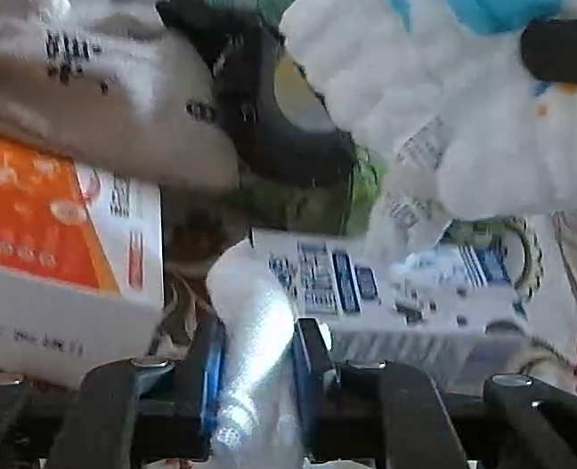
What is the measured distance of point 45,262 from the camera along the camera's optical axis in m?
0.193

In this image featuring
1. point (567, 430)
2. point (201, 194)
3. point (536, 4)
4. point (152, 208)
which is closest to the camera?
point (567, 430)

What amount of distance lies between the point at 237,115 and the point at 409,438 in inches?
7.86

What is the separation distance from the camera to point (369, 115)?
0.190 meters

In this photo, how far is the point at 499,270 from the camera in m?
0.275

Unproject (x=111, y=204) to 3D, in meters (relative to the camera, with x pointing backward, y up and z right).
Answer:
(-0.234, 0.010, -0.063)

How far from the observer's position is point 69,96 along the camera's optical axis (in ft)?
0.774

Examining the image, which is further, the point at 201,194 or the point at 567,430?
the point at 201,194

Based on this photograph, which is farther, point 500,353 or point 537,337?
point 537,337

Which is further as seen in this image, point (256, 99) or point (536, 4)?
point (256, 99)

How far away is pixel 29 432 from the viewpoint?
85mm

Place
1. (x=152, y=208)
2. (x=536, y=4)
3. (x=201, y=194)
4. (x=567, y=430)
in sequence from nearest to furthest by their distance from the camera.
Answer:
1. (x=567, y=430)
2. (x=536, y=4)
3. (x=152, y=208)
4. (x=201, y=194)

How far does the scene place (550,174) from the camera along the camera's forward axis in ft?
0.523

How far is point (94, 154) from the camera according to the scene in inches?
9.69

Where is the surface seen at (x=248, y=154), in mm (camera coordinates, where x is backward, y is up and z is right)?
(-266, 32, -16)

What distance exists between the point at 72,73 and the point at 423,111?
131mm

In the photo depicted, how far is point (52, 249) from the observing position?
0.200m

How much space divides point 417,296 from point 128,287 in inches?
4.47

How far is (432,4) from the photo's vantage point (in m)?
0.173

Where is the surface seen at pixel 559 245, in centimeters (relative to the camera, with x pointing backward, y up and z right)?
(-32.2, -0.7, 13.9)

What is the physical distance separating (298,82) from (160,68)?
5.5 centimetres

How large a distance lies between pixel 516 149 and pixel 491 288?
0.114 meters

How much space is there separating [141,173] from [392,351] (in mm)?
117
